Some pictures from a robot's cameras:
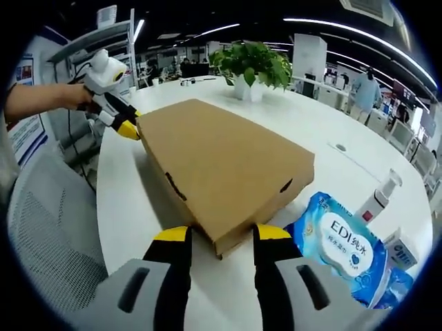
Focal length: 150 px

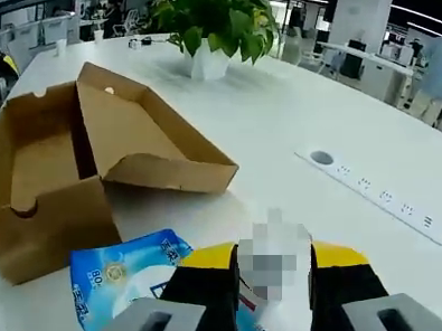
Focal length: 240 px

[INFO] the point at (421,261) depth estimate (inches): 7.7
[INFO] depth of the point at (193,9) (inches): 19.6
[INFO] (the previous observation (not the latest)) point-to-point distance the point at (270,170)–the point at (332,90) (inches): 122.7
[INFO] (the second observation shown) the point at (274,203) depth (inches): 11.3
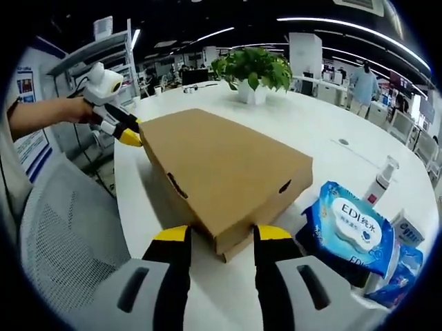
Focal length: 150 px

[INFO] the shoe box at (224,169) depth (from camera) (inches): 5.4
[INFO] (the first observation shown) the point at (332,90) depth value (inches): 76.8
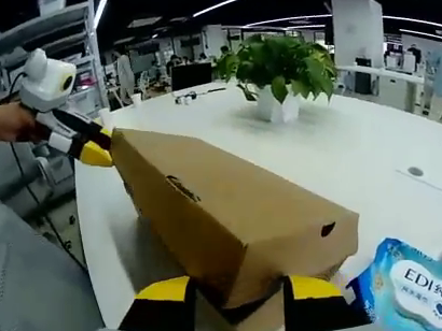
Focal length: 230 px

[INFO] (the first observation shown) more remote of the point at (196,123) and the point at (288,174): point at (196,123)
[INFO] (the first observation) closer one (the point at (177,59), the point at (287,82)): point at (287,82)
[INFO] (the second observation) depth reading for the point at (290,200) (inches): 11.6
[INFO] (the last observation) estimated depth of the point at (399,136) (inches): 20.7
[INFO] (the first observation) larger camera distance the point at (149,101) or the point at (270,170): point at (149,101)
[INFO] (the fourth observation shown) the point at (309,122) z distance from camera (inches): 27.1
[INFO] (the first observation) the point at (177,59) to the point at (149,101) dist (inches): 236.8
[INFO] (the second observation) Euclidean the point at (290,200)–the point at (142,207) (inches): 7.3
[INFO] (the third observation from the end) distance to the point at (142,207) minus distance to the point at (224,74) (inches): -16.8
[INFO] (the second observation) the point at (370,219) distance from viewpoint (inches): 10.3
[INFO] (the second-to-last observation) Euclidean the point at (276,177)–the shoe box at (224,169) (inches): 1.9
